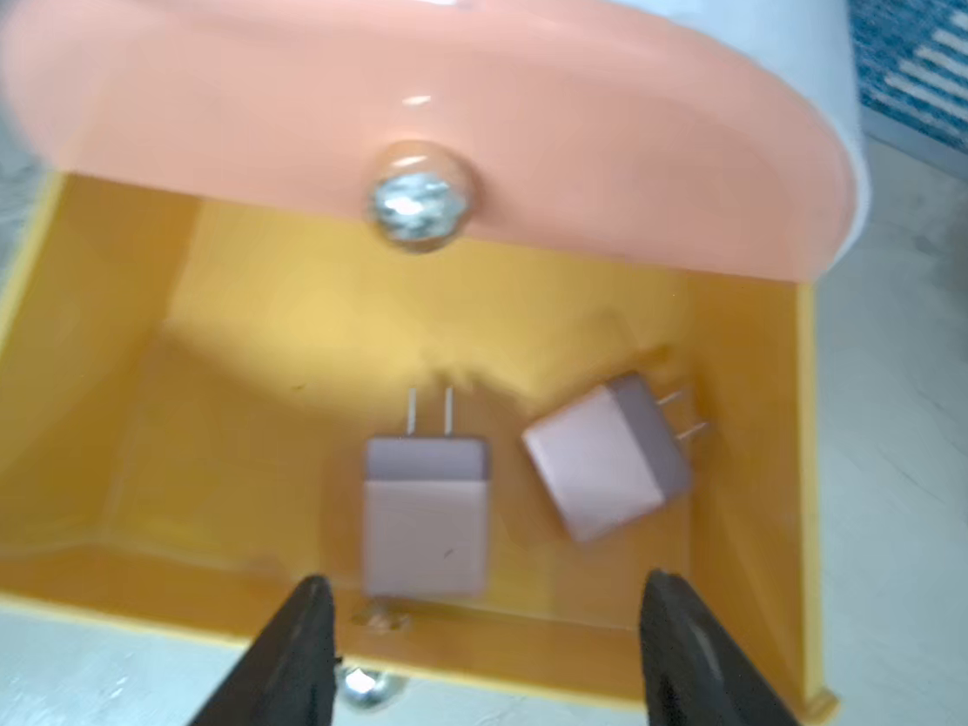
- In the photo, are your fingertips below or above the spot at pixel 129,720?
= above
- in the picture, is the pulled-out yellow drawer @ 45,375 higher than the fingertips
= yes
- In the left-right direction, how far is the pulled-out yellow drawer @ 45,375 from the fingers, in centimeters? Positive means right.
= -12.8
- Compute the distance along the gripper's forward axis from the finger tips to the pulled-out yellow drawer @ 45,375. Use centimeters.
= 7.5
